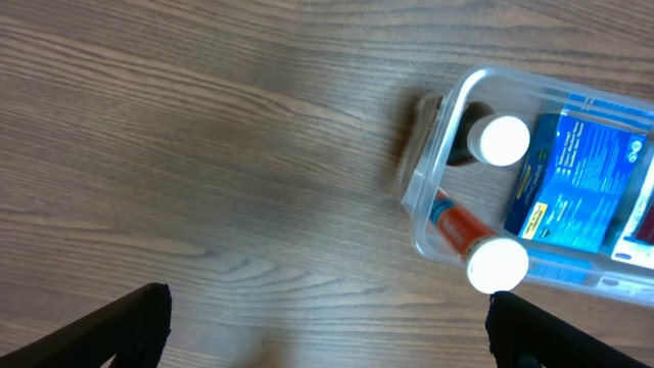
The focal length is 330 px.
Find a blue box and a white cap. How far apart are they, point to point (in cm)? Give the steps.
Blue box: at (585, 152), depth ≈ 27.9 cm
White cap: at (498, 260), depth ≈ 18.3 cm
Gap across the image ≈ 14.2 cm
Depth gap = 27.9 - 18.3 = 9.6 cm
Straight-line distance = sqrt(gap across the image^2 + depth gap^2) = sqrt(14.2^2 + 9.6^2) = 17.1 cm
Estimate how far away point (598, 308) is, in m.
0.359
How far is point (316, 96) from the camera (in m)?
0.295
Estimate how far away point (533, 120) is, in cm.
30.5
